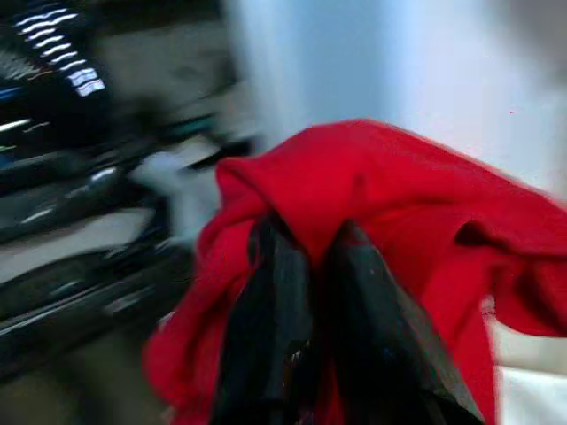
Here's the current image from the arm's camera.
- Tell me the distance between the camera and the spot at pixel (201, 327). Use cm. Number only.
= 10.3
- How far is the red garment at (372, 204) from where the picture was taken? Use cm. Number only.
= 9.4
